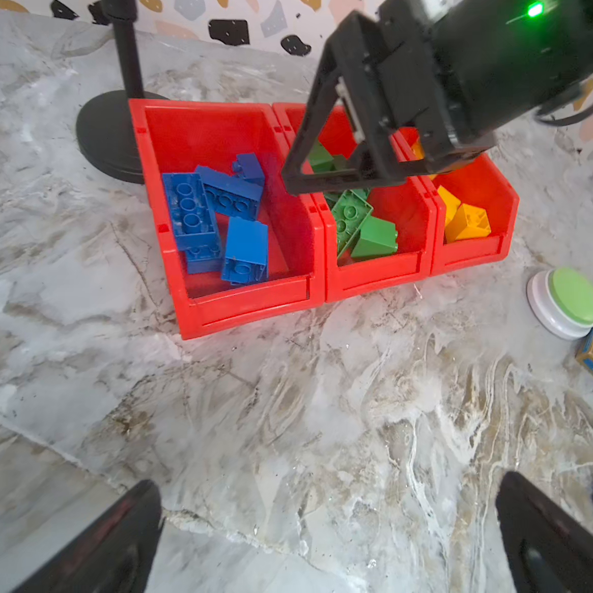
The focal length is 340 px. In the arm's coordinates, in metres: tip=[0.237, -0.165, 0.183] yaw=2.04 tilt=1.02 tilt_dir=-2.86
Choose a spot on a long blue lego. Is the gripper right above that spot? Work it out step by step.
Long blue lego: pixel (233, 195)
Where the gripper would land: (250, 513)
Error right in the picture ≈ -0.044 m
Error up in the picture ≈ 0.244 m
Picture right, in the arm's axes = (cos(yaw), sin(yaw)) = (cos(2.04), sin(2.04)) = (-0.452, 0.892)
Picture up, in the arm's axes = (-sin(yaw), cos(yaw)) = (-0.892, -0.452)
Move = error right × picture right + error up × picture up = -0.044 × (-0.452, 0.892) + 0.244 × (-0.892, -0.452) = (-0.198, -0.150) m
Target = tip + move = (0.237, -0.165) + (-0.198, -0.150) = (0.039, -0.315) m
Distance to move = √((-0.198)² + (-0.150)²) = 0.248 m
Lined up (within 0.02 m)? 0.248 ≥ 0.02, so no
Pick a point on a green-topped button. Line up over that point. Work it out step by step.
Green-topped button: pixel (576, 297)
Where the gripper would land: (250, 513)
Error right in the picture ≈ 0.353 m
Error up in the picture ≈ 0.203 m
Picture right, in the arm's axes = (cos(yaw), sin(yaw)) = (cos(2.04), sin(2.04)) = (-0.452, 0.892)
Picture up, in the arm's axes = (-sin(yaw), cos(yaw)) = (-0.892, -0.452)
Move = error right × picture right + error up × picture up = 0.353 × (-0.452, 0.892) + 0.203 × (-0.892, -0.452) = (-0.341, 0.223) m
Target = tip + move = (0.237, -0.165) + (-0.341, 0.223) = (-0.104, 0.058) m
Distance to move = √((-0.341)² + 0.223²) = 0.407 m
Lined up before moving (within 0.02 m)? 0.407 ≥ 0.02, so no
